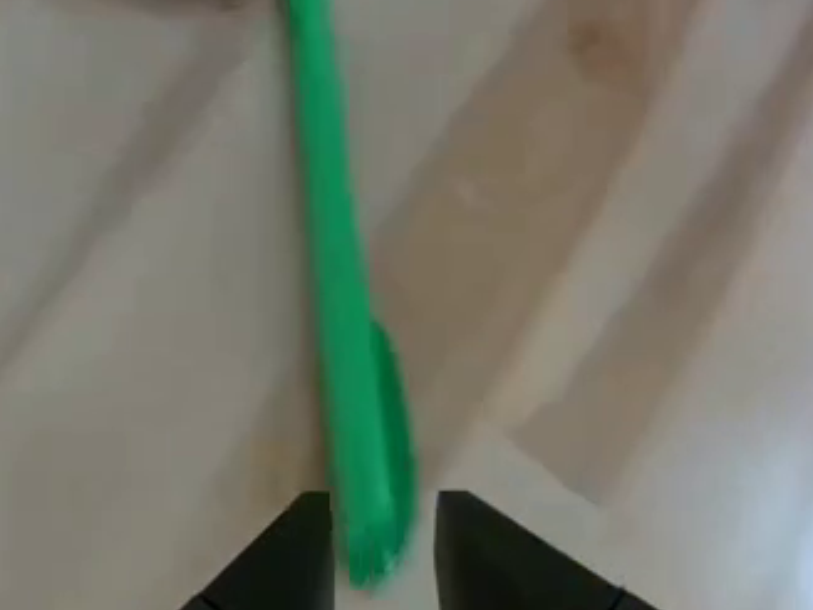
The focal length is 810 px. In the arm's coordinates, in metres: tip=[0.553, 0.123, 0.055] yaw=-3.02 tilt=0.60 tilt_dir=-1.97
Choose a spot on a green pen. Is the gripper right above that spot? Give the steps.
Green pen: at (343, 303)
Where the gripper would land: (282, 527)
Offset right in the image ≈ 0.012 m
Offset up in the image ≈ 0.047 m
Image right, in the arm's axes = (cos(yaw), sin(yaw)) = (cos(-3.02), sin(-3.02)) = (-0.993, -0.121)
Image up, in the arm's axes = (-sin(yaw), cos(yaw)) = (0.121, -0.993)
Move = offset right × image right + offset up × image up = 0.012 × (-0.993, -0.121) + 0.047 × (0.121, -0.993) = (-0.006, -0.048) m
Goal = tip + move = (0.553, 0.123) + (-0.006, -0.048) = (0.547, 0.075) m
Distance to move = √((-0.006)² + (-0.048)²) = 0.048 m
Lined up (within 0.02 m)? 0.048 ≥ 0.02, so no
